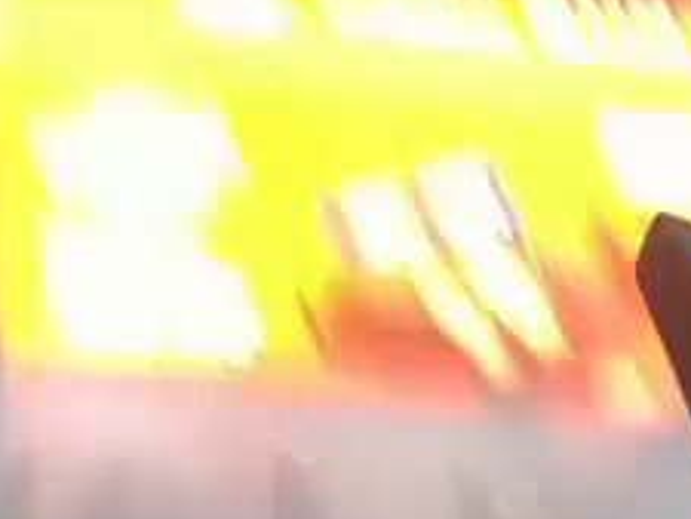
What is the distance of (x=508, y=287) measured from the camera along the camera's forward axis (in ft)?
0.819

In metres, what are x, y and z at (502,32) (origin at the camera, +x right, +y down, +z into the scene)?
(0.031, -0.047, 0.215)

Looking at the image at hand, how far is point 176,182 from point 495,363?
0.330 feet

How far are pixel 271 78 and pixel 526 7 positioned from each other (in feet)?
0.192

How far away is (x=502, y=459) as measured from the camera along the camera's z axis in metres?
0.267

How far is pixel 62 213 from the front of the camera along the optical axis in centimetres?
22.3

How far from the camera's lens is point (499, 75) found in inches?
8.28

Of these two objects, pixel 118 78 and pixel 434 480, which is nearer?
pixel 118 78

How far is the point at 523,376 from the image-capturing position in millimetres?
274

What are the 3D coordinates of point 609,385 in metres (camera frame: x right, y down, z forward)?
(0.068, 0.034, 0.279)

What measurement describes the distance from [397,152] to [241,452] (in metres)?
0.086

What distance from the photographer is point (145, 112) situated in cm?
20.6

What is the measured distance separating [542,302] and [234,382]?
3.16 inches

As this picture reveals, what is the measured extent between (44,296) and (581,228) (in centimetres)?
12.8

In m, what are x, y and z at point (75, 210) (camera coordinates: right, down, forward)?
(-0.062, -0.011, 0.223)

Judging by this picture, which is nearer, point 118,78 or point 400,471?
point 118,78

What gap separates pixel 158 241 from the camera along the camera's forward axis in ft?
0.760

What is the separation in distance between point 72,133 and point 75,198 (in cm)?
1.8

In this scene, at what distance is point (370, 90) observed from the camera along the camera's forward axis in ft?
0.677

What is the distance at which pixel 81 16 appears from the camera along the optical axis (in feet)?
0.635
